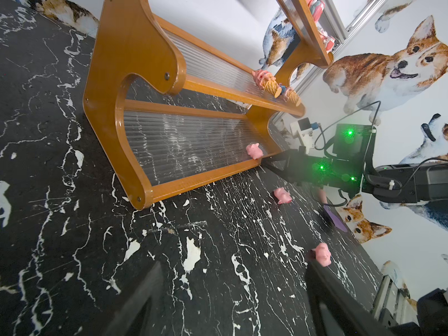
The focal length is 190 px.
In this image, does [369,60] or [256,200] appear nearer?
[256,200]

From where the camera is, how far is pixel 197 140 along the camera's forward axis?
41.8cm

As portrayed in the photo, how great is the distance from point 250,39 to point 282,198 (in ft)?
1.608

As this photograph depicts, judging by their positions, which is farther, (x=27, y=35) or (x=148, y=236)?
(x=27, y=35)

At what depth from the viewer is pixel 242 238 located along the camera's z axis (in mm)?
325

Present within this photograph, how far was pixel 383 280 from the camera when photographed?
570mm

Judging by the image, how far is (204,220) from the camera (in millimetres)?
302

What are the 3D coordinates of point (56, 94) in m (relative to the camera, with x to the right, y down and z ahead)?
(-0.241, -0.099, 0.283)

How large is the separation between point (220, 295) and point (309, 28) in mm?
419

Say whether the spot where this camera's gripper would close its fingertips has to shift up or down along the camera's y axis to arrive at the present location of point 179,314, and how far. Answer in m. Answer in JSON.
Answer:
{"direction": "down", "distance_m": 0.098}

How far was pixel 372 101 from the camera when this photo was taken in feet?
2.202

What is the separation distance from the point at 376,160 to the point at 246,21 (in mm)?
634

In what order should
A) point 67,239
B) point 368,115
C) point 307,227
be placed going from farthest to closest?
point 368,115 > point 307,227 > point 67,239

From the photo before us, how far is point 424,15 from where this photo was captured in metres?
0.575

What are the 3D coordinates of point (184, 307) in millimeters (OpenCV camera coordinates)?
(-42, 144, 213)

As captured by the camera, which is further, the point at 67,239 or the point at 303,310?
the point at 303,310

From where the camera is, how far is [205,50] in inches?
12.49

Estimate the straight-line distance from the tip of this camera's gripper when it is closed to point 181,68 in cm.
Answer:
15.5

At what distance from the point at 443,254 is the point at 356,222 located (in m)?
0.224

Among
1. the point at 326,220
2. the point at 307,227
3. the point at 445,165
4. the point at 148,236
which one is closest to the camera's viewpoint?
the point at 148,236

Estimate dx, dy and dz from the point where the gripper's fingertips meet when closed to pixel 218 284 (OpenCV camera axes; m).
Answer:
(-0.012, 0.096, 0.155)

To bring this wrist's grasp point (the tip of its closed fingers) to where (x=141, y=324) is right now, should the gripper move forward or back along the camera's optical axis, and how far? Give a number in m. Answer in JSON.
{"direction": "back", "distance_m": 0.022}

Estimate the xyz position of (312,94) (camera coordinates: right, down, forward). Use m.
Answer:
(0.413, -0.323, 0.841)

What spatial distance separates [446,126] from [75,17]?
1025 mm

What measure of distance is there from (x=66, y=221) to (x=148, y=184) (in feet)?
0.268

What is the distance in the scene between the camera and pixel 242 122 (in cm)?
63.5

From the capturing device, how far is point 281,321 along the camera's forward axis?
27.3cm
